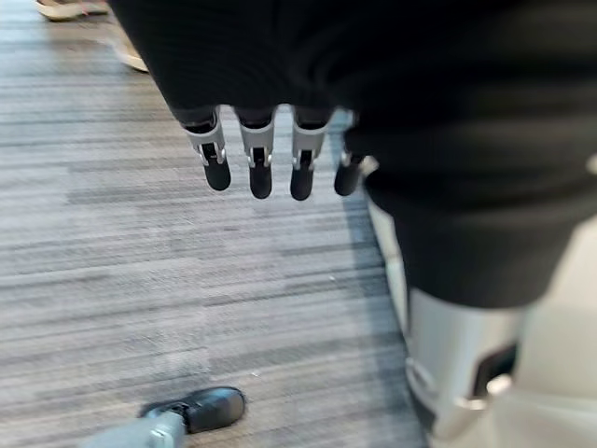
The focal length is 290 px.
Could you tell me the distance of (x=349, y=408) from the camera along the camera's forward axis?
57.0cm

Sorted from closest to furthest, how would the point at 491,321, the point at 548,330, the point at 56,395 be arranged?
1. the point at 491,321
2. the point at 548,330
3. the point at 56,395

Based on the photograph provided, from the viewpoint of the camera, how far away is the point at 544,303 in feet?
1.05

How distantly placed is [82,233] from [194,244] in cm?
21.7

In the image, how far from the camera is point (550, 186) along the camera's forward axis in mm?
51

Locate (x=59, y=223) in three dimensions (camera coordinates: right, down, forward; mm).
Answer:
(-493, -34, 587)

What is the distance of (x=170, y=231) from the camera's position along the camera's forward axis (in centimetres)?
61.5

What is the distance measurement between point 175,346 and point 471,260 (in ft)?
1.95

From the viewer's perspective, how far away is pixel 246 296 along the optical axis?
0.60m

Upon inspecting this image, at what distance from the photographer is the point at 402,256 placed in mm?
74

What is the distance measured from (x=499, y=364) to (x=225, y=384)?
55.9cm

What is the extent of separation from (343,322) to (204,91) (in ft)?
1.93

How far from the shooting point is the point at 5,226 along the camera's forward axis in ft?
1.86

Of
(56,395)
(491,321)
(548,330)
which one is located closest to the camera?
(491,321)

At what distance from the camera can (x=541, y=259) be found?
0.192 ft

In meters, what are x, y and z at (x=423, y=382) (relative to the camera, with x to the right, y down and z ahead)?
(0.034, 0.041, 0.084)

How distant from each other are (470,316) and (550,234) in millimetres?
24

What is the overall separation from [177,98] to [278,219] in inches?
22.52

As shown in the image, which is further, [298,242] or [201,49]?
[298,242]

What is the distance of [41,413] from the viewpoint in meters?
0.49

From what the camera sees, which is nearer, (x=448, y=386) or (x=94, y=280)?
(x=448, y=386)

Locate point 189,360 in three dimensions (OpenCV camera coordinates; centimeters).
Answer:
(-21.4, 22.4, 54.4)
